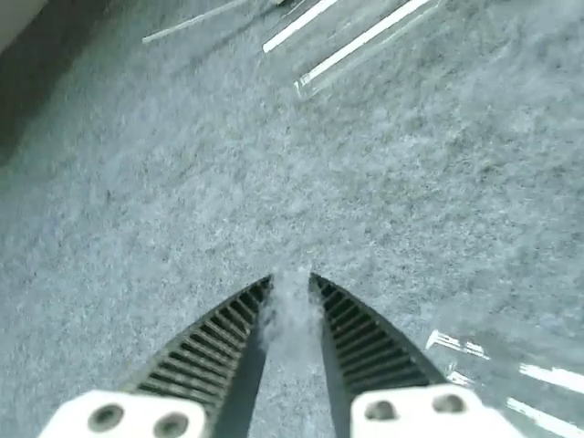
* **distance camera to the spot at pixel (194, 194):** 26 centimetres
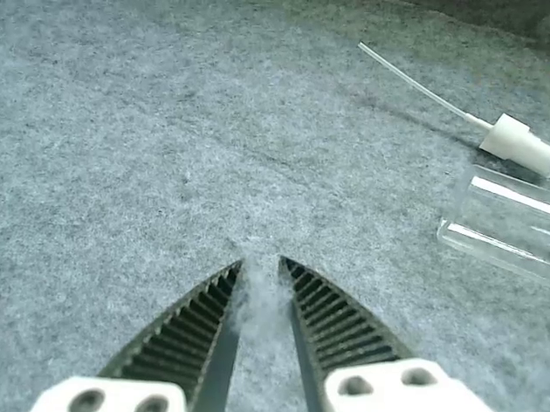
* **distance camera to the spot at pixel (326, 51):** 30 centimetres
